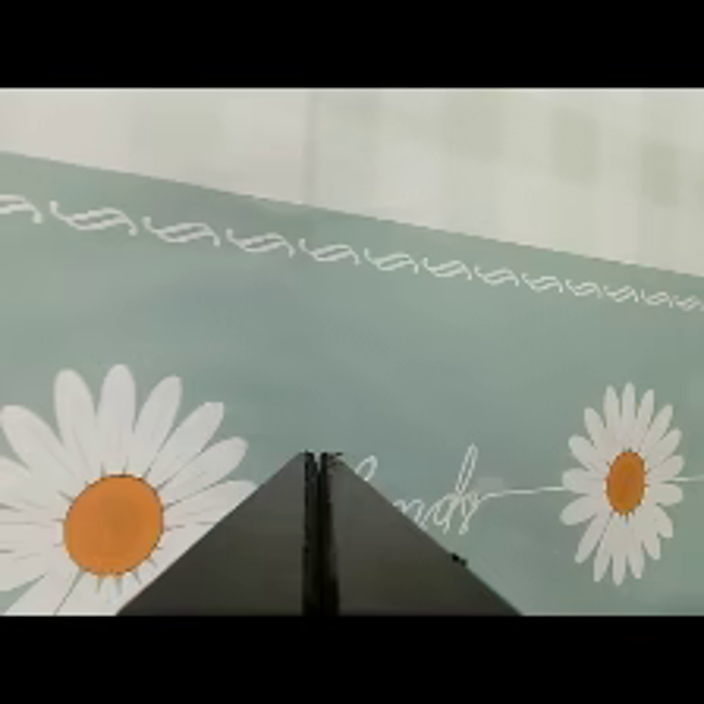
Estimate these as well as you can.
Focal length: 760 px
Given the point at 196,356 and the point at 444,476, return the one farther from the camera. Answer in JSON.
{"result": "point at 444,476"}
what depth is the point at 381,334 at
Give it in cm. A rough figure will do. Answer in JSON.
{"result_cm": 35}
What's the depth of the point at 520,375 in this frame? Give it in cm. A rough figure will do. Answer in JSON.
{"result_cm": 40}
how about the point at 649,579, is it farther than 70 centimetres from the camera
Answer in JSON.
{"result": false}
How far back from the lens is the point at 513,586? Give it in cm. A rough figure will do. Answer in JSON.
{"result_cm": 40}
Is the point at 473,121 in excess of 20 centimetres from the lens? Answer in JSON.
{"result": true}
